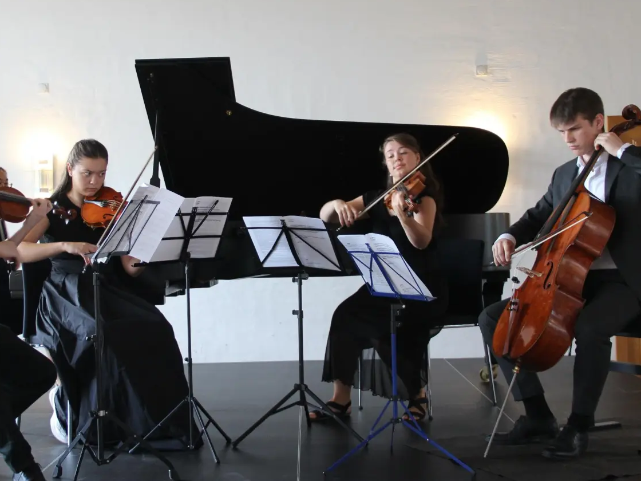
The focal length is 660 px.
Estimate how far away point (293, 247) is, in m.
2.260
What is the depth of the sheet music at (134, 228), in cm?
204.7
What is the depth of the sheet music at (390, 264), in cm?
221.3
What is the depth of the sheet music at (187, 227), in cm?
232.4
